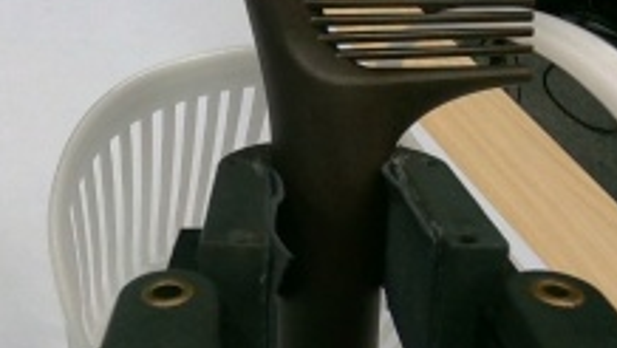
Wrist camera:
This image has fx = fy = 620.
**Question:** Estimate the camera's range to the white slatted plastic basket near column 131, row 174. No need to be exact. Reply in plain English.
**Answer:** 16 cm.

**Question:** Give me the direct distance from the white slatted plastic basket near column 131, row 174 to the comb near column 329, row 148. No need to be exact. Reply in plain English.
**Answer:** roughly 8 cm

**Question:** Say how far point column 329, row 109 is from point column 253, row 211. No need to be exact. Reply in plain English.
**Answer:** It comes to 2 cm.

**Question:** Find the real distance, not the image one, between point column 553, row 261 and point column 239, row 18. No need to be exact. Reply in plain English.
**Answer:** My estimate is 20 cm.

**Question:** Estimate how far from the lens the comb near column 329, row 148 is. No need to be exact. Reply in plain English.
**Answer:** Its depth is about 9 cm.

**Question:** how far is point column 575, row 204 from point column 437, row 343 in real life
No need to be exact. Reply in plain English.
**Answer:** Approximately 28 cm.

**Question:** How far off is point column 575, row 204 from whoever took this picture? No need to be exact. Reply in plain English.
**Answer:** Its depth is about 33 cm.

